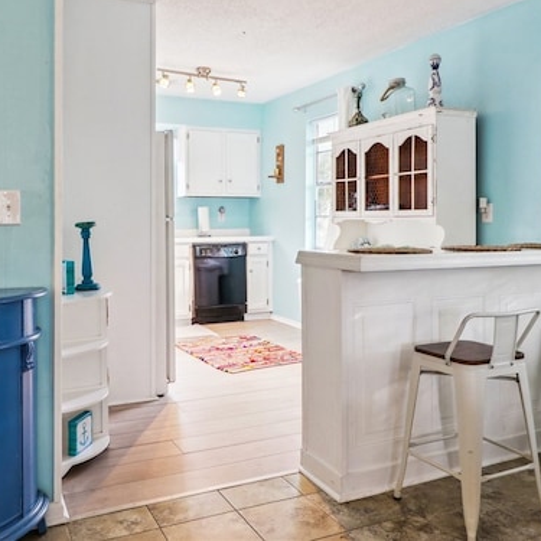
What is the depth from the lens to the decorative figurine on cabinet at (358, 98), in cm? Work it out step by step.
Opposite edges: (355, 86), (358, 125)
True span across the line of sight ~ 35.1 cm
Span in pixels = sqrt((358 - 355)**2 + (125 - 86)**2) = 39 px
Focal length ~ 580 px
Depth = focal length * true span / span in pixels = 580 * 35.1 / 39 = 522.0 cm
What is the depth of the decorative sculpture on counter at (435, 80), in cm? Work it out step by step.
Opposite edges: (435, 53), (435, 107)
True span across the line of sight ~ 37.5 cm
Span in pixels = 107 - 53 = 54 px
Depth = focal length * true span / span in pixels = 580 * 37.5 / 54 = 402.8 cm
